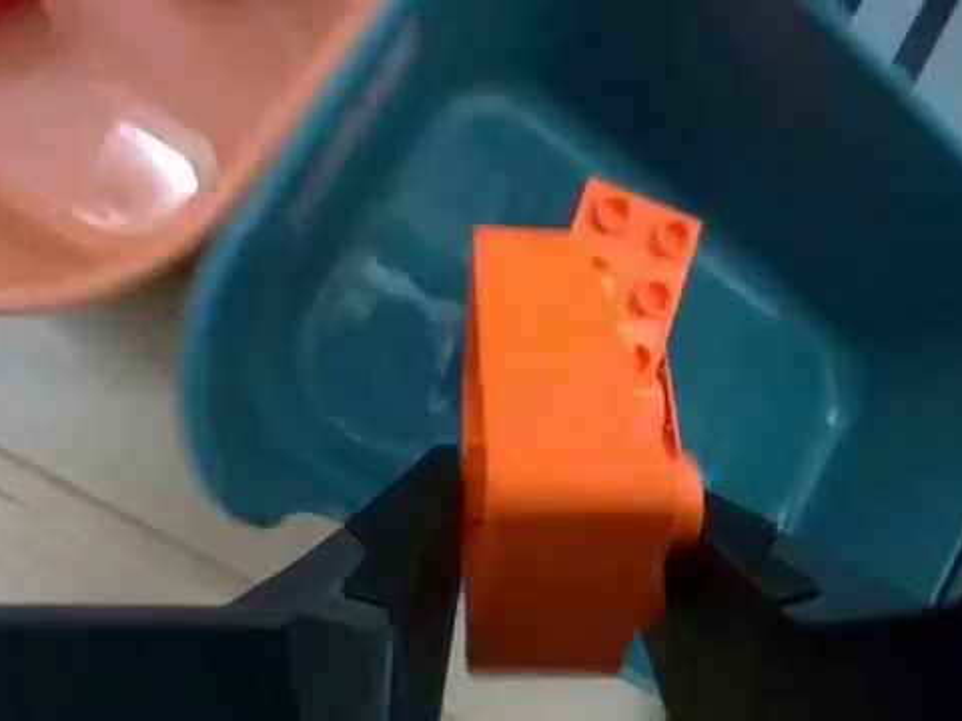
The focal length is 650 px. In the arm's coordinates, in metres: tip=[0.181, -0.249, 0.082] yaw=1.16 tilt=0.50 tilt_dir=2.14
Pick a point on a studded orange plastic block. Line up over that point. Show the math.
Studded orange plastic block: pixel (572, 429)
Where the gripper would land: (430, 440)
Offset right in the picture ≈ -0.009 m (as if seen from straight overhead; perspective puts the point's pixel right of the landing spot)
Offset up in the picture ≈ 0.010 m
Picture right, in the arm's axes = (cos(yaw), sin(yaw)) = (cos(1.16), sin(1.16)) = (0.399, 0.917)
Picture up, in the arm's axes = (-sin(yaw), cos(yaw)) = (-0.917, 0.399)
Move = offset right × picture right + offset up × picture up = -0.009 × (0.399, 0.917) + 0.010 × (-0.917, 0.399) = (-0.013, -0.004) m
Target = tip + move = (0.181, -0.249) + (-0.013, -0.004) = (0.168, -0.253) m
Distance to move = √((-0.013)² + (-0.004)²) = 0.014 m
Already lined up (within 0.02 m)? 0.014 < 0.02, so yes
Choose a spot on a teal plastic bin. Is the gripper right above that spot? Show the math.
Teal plastic bin: pixel (874, 301)
Where the gripper would land: (430, 440)
Offset right in the picture ≈ 0.149 m
Offset up in the picture ≈ 0.046 m
Picture right, in the arm's axes = (cos(yaw), sin(yaw)) = (cos(1.16), sin(1.16)) = (0.399, 0.917)
Picture up, in the arm's axes = (-sin(yaw), cos(yaw)) = (-0.917, 0.399)
Move = offset right × picture right + offset up × picture up = 0.149 × (0.399, 0.917) + 0.046 × (-0.917, 0.399) = (0.017, 0.155) m
Target = tip + move = (0.181, -0.249) + (0.017, 0.155) = (0.198, -0.094) m
Distance to move = √(0.017² + 0.155²) = 0.156 m
Lined up (within 0.02 m)? 0.156 ≥ 0.02, so no
